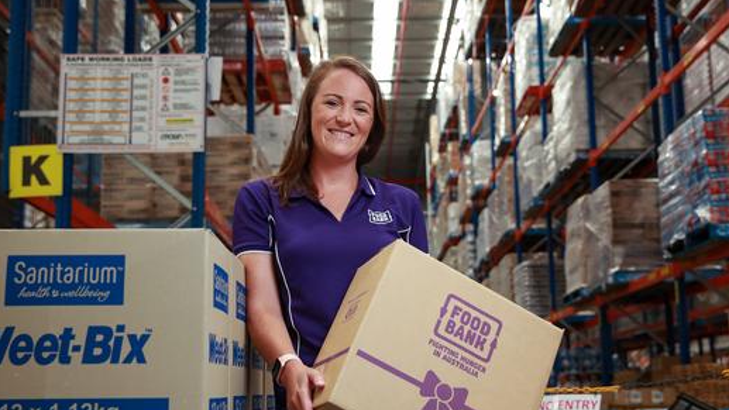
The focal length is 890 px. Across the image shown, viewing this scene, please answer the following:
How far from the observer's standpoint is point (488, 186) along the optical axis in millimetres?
13841

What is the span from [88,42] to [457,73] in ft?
31.3

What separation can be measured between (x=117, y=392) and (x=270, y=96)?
9.46 m

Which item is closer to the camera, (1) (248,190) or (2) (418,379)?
(2) (418,379)

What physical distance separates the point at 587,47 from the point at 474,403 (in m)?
7.14

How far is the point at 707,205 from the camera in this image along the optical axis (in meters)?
5.14

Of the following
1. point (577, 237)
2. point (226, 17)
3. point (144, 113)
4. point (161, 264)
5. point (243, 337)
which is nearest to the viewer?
point (161, 264)

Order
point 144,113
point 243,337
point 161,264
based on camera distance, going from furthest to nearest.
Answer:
1. point 144,113
2. point 243,337
3. point 161,264

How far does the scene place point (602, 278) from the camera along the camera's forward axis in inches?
289

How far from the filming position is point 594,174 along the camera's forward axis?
8265mm

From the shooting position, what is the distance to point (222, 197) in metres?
7.22

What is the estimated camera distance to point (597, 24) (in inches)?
340

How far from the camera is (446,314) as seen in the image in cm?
175

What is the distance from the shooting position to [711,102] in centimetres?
705

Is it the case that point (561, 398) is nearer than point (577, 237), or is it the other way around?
point (561, 398)

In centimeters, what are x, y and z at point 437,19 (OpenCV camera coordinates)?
(147, -373, 1782)

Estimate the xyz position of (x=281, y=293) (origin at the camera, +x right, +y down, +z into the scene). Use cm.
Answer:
(-19, 20, 202)

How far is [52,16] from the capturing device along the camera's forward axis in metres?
7.70

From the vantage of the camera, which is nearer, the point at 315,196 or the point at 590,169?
the point at 315,196

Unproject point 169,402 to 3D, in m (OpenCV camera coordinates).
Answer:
(-0.34, 0.35, 1.58)

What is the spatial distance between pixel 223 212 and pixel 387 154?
65.9ft

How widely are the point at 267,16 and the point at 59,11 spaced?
6.58ft

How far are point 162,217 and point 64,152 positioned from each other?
6.96 ft
